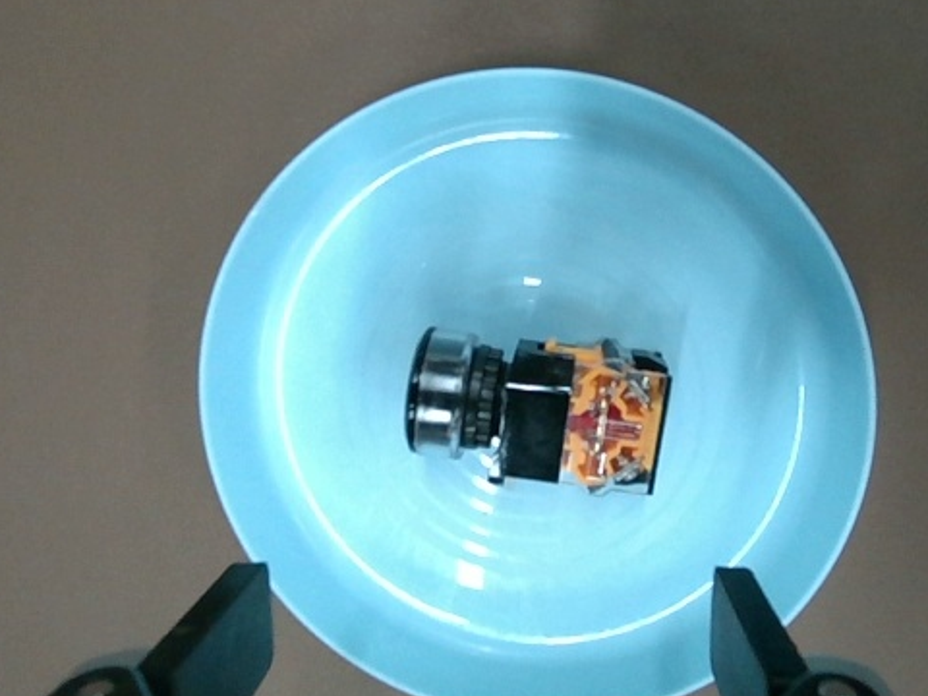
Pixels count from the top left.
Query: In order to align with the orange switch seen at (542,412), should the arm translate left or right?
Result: right
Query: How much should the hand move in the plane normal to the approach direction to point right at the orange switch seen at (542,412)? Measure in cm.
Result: right by 1.1 cm, up by 3.8 cm
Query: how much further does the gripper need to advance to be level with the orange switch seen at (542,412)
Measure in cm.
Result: approximately 2.6 cm
